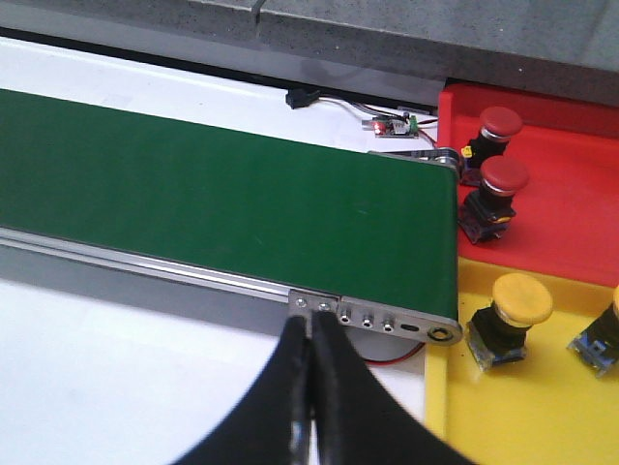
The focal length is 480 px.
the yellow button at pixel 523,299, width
about 3.6 cm
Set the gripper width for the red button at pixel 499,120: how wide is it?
about 3.6 cm
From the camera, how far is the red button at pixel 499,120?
about 42.7 cm
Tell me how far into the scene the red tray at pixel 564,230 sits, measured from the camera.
about 44.5 cm
